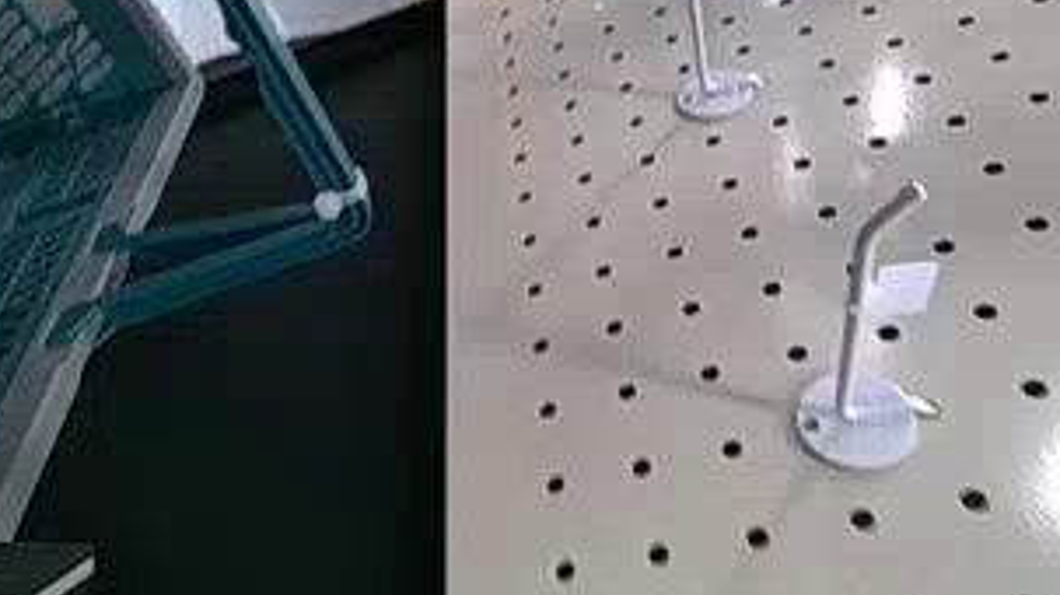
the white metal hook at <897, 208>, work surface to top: 101 millimetres
